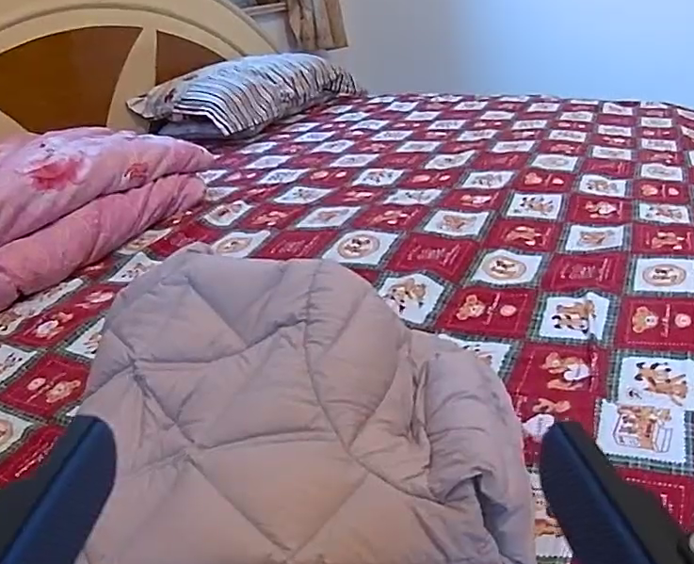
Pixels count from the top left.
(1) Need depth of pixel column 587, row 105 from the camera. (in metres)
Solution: 1.300 m, roughly.
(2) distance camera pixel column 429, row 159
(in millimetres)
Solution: Looks like 1037 mm.
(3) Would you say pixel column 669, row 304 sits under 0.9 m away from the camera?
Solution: yes
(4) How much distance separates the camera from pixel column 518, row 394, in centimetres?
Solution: The depth is 47.1 cm.
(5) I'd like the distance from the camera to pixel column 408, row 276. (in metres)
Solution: I'd estimate 0.663 m.
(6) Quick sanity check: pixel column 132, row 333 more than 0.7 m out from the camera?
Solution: no
